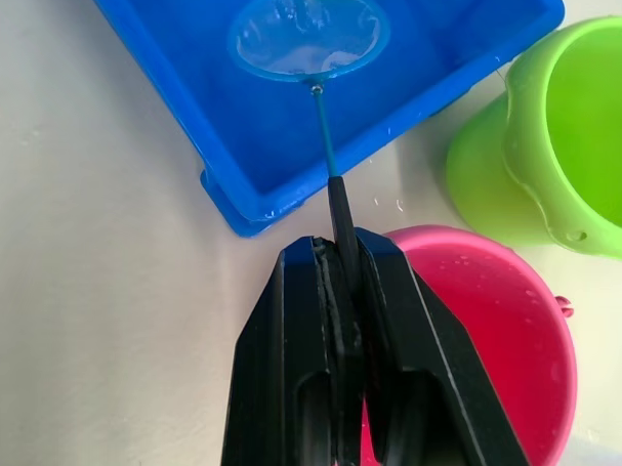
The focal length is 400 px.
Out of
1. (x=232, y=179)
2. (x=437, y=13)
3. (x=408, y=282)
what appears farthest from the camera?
(x=437, y=13)

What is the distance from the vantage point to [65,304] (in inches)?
7.66

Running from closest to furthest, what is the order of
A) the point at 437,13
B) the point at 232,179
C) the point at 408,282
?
the point at 408,282 → the point at 232,179 → the point at 437,13

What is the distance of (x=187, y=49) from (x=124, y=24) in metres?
0.063

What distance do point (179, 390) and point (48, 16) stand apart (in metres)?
0.212

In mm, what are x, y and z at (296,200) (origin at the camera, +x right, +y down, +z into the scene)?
(-6, -14, 173)

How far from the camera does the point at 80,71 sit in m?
0.212

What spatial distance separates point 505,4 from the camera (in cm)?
22.0

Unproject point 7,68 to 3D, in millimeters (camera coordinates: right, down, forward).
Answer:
(-162, -88, 207)

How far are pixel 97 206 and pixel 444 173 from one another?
206mm

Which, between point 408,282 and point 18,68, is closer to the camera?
point 408,282

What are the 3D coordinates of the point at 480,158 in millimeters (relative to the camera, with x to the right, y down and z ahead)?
(90, -40, 213)

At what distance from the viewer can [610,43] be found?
19.2 centimetres

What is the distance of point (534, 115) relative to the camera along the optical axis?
0.170 metres

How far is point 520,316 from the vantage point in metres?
0.187

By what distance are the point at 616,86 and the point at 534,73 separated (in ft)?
0.232

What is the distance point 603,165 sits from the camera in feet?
0.748

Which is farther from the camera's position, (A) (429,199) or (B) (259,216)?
(A) (429,199)

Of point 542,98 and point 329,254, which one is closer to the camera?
point 329,254

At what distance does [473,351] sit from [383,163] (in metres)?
0.197

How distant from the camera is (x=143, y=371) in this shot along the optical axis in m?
0.198

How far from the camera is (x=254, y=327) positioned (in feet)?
0.215

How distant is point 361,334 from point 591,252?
15.9 cm
